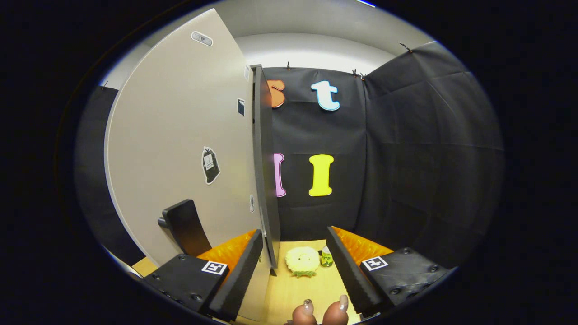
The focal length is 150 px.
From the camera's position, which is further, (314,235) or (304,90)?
(314,235)

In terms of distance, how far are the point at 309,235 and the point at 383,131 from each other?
985mm

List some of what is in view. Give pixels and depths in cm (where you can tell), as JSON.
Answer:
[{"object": "pale cabinet door", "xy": [180, 135]}, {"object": "wooden floor", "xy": [293, 293]}, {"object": "dark handle", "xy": [185, 225]}, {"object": "round yellow toy", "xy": [302, 260], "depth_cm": 54.4}]

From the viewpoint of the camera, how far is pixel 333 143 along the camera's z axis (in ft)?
3.029

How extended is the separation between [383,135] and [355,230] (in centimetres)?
84.2

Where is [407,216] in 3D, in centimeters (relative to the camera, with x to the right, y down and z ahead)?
(63.7, 30.9, 59.4)

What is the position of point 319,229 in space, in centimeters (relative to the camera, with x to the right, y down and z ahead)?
(19.1, 51.4, 99.9)

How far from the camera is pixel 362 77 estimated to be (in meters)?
0.861

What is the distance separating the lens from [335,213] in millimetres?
992

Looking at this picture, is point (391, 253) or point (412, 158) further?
point (412, 158)

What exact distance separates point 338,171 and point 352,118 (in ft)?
1.413

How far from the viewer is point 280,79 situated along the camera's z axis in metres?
0.837

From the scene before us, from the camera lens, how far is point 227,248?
0.097m

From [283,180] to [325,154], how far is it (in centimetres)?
33.3

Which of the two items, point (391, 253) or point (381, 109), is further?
point (381, 109)

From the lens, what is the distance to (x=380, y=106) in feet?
2.515

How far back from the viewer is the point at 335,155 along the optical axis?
0.935 m

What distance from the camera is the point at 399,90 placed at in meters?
0.564
